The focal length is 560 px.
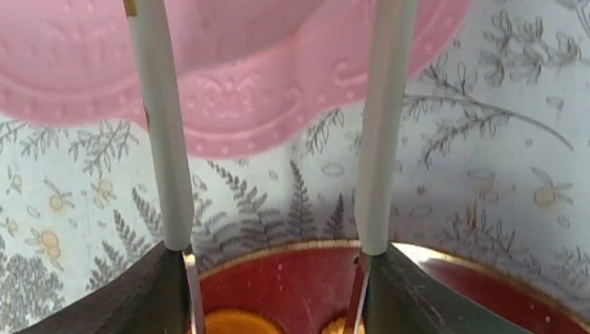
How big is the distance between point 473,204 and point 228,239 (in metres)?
0.122

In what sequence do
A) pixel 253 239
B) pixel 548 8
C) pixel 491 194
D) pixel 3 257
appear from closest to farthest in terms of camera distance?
pixel 548 8 → pixel 491 194 → pixel 253 239 → pixel 3 257

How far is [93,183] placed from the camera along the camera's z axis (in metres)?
0.298

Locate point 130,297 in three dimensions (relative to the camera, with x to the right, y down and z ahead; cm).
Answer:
(-2.9, 2.3, 9.7)

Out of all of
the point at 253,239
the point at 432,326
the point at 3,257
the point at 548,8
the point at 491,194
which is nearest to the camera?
the point at 432,326

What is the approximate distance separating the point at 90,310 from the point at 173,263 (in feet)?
0.099

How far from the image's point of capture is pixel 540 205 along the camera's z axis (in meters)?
0.250

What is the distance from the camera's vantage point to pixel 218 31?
142 millimetres

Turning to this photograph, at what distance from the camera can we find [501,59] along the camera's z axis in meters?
0.239

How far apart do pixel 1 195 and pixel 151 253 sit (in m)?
0.232

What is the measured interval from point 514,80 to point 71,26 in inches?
6.97

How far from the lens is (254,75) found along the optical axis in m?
0.257

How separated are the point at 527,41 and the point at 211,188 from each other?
16.0 centimetres

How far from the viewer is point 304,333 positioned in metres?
0.285

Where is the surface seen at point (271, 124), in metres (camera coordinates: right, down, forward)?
(-0.011, -0.019, 0.251)

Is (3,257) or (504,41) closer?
(504,41)

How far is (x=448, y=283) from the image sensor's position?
9.69 inches

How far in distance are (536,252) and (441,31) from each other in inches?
4.38

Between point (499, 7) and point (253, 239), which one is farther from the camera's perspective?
point (253, 239)

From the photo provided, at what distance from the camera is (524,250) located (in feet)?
0.840

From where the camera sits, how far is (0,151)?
30.5cm

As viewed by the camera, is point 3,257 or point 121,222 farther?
point 3,257

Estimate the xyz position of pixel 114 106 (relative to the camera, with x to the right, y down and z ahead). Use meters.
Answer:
(-0.049, -0.016, 0.150)
